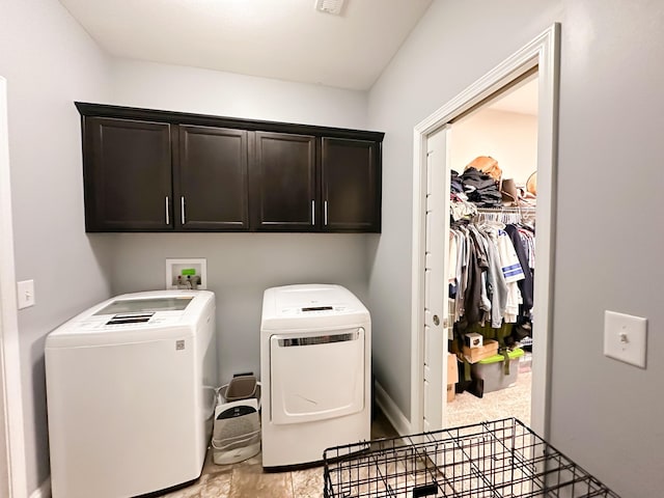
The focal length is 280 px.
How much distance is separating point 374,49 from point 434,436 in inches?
100

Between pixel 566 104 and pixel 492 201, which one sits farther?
pixel 492 201

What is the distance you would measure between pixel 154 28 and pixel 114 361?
201cm

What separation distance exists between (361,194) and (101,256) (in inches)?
77.6

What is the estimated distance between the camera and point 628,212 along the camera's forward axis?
71 cm

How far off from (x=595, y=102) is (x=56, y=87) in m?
2.46

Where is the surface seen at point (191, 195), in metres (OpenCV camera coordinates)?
(-0.99, -0.38, 1.96)

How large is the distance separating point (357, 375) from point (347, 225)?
1098 mm

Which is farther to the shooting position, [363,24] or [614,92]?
[363,24]

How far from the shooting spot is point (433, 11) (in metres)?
1.52

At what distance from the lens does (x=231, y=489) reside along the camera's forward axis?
5.17ft

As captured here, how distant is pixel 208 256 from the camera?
7.55 feet

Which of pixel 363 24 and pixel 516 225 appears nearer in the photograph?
pixel 363 24

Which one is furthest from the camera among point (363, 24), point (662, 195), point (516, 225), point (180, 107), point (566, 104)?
point (516, 225)

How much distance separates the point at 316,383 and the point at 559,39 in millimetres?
1850

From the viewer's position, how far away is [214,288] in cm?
232

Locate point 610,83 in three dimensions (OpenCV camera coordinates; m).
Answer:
(0.74, -0.44, 0.74)

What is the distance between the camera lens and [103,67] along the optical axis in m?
1.97

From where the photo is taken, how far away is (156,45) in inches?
75.9

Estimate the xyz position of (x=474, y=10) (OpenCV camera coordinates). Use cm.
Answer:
(63, -105, 122)

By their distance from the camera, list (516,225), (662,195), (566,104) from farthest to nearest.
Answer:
(516,225) > (566,104) > (662,195)

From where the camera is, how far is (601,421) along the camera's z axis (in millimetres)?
772

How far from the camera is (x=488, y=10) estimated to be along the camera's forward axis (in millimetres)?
1153
